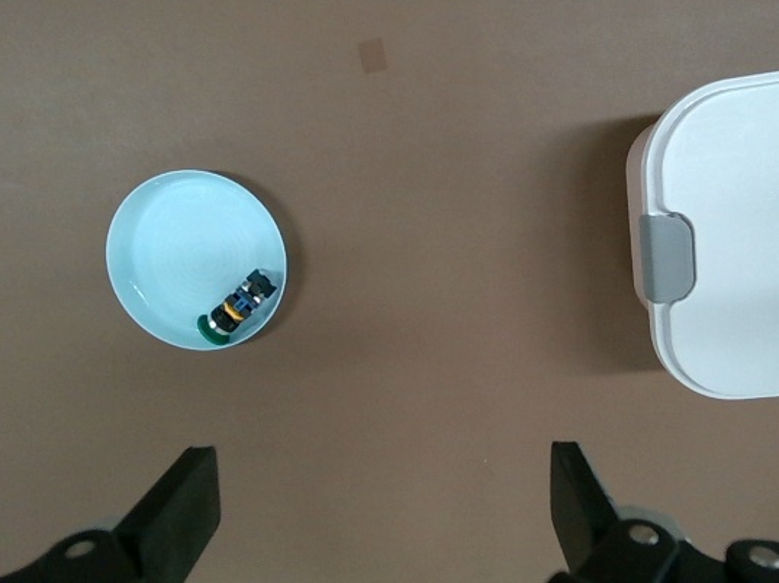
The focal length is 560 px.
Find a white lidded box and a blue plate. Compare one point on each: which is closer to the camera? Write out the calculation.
White lidded box: pixel (766, 338), depth: about 40.5 cm
Blue plate: pixel (173, 251), depth: about 57.5 cm
Comparison: 40.5 < 57.5
Closer to the camera: white lidded box
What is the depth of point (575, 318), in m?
0.57
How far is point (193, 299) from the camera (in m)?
0.58
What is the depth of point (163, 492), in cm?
12.4
